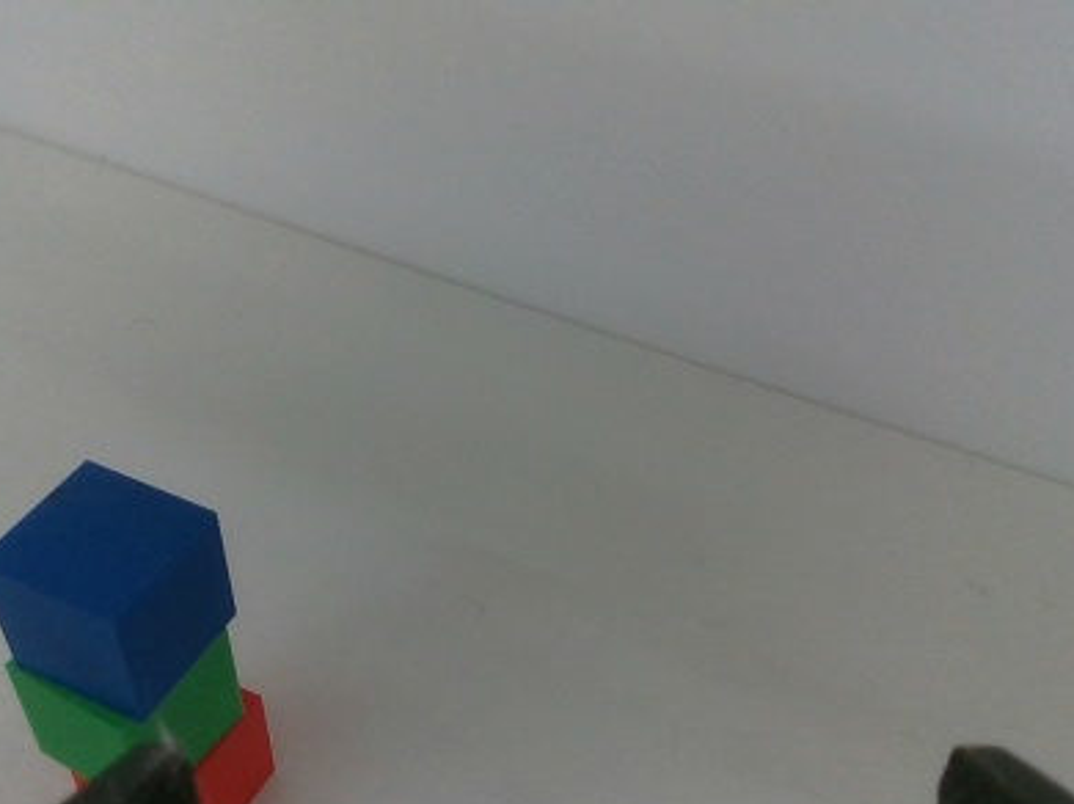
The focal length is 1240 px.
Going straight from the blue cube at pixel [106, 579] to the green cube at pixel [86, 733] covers 7.2 cm.
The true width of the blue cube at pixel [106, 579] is 6.9 cm.
